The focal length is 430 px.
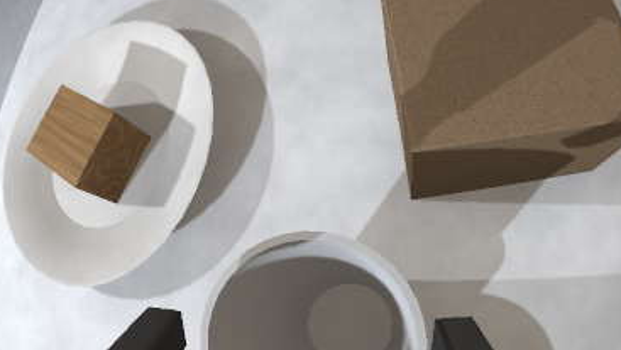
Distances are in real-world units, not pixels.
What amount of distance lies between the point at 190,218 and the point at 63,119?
4.44 inches

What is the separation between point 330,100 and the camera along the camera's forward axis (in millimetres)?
275

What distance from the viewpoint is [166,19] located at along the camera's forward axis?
0.329 metres

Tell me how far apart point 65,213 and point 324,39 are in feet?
0.764

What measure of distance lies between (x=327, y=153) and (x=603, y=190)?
0.573 ft

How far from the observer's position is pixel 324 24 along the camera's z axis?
293 mm

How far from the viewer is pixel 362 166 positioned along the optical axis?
258 millimetres

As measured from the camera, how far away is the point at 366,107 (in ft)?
0.881

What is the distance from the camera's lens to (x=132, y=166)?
287mm

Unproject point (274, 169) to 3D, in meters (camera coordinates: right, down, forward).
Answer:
(-0.022, -0.003, 0.270)

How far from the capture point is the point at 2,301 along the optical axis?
29.4cm

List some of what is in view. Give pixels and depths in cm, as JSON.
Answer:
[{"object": "block", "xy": [88, 144], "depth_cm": 24.9}, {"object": "box", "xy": [510, 73], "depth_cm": 16.4}, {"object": "cup", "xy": [313, 344], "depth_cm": 23.2}, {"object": "plate", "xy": [158, 185], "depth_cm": 28.0}]

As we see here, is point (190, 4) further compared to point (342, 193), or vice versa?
point (190, 4)

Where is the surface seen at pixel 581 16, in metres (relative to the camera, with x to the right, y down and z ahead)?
(0.125, -0.074, 0.164)

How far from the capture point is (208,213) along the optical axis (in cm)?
27.2

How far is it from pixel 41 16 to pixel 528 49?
0.455 m
